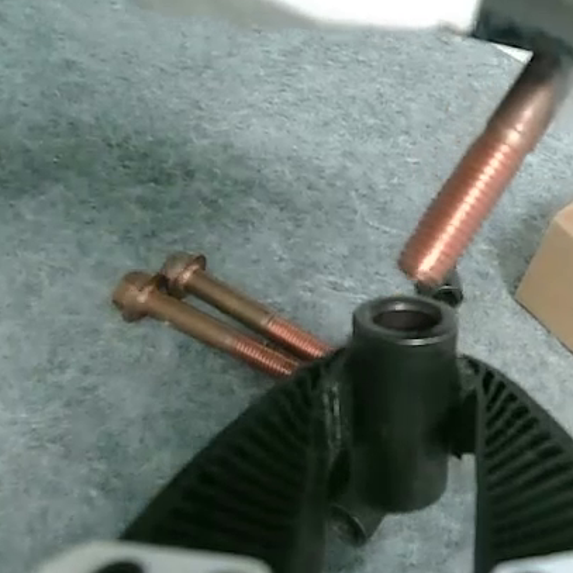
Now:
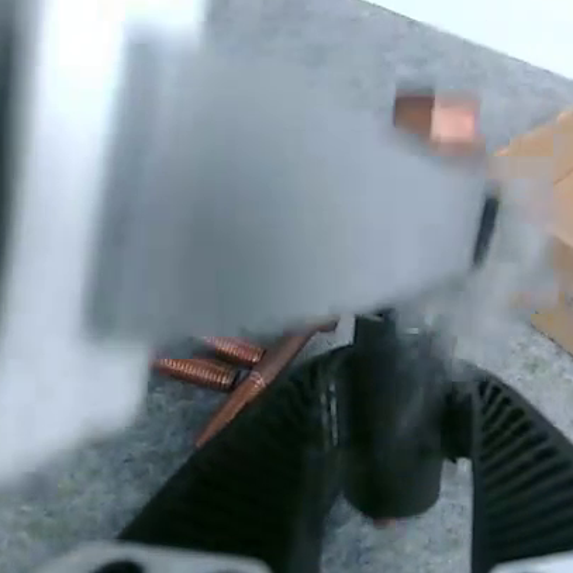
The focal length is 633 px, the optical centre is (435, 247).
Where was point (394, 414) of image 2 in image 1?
moved
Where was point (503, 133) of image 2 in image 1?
out of view
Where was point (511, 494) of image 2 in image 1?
on the gripper
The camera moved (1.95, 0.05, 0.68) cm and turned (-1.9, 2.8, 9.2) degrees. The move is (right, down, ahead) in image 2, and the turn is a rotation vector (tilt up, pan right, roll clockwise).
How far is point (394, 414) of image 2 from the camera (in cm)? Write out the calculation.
Match in image 1: it moved, so can't triangulate
Estimated depth ≈ 11.1 cm
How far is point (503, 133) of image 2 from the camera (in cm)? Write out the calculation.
Match in image 1: out of view, so can't triangulate
Estimated depth ≈ 37.9 cm
